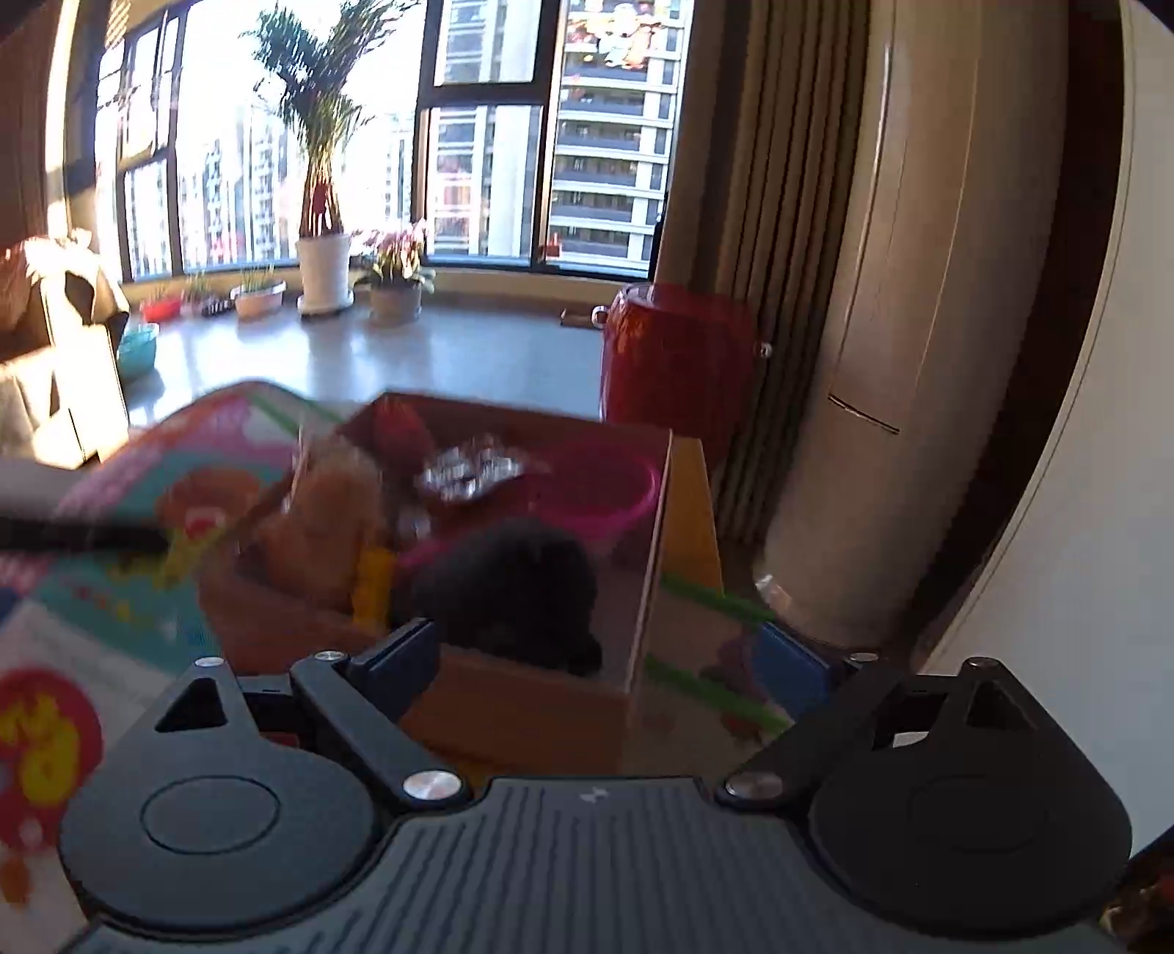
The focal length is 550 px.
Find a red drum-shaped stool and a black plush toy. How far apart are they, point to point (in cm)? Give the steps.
Red drum-shaped stool: at (678, 352), depth ≈ 81.5 cm
Black plush toy: at (513, 587), depth ≈ 20.9 cm
Difference in the image plane ≈ 30.1 cm
Depth difference = 81.5 − 20.9 = 60.6 cm
Straight-line distance = √(difference in the image plane² + depth difference²) = √(30.1² + 60.6²) = 67.7 cm
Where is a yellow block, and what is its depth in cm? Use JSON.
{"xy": [374, 579], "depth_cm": 22.9}
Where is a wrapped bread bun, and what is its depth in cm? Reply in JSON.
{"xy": [322, 529], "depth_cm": 22.8}
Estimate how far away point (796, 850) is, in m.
0.045
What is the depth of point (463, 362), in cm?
207.1
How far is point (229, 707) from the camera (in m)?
0.063
